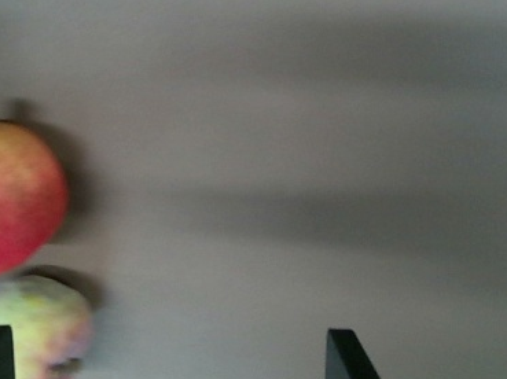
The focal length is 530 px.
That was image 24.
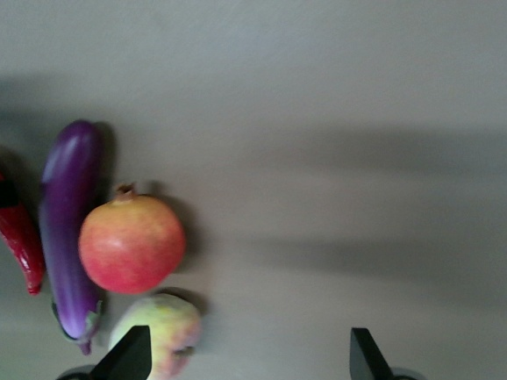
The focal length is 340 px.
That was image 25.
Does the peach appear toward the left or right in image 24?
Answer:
Left.
